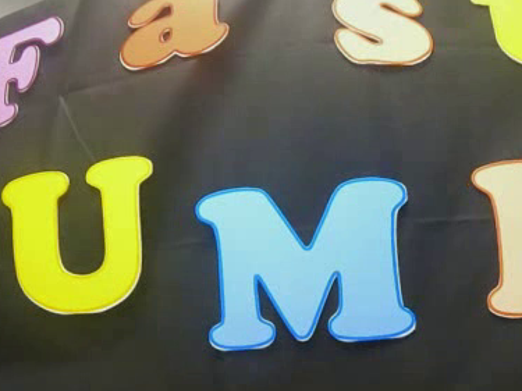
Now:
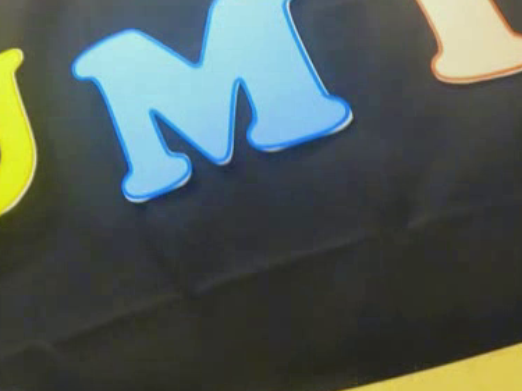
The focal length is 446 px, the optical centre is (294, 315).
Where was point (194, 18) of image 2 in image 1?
[316, 199]
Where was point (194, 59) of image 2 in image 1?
[306, 240]
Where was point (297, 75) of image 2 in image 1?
[383, 282]
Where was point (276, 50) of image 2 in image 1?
[374, 254]
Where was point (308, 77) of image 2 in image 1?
[392, 285]
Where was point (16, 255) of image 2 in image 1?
[83, 347]
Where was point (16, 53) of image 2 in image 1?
[145, 163]
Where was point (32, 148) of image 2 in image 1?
[137, 267]
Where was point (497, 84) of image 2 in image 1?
out of view
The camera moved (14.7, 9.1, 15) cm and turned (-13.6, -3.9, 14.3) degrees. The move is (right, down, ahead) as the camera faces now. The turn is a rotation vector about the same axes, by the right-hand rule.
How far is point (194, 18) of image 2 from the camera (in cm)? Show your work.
Same point in image 1: (316, 199)
Lens distortion: too large to triangulate
Estimated depth ≈ 46.7 cm
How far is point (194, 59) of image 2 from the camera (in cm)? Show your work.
Same point in image 1: (306, 240)
Lens distortion: too large to triangulate
Estimated depth ≈ 49.1 cm
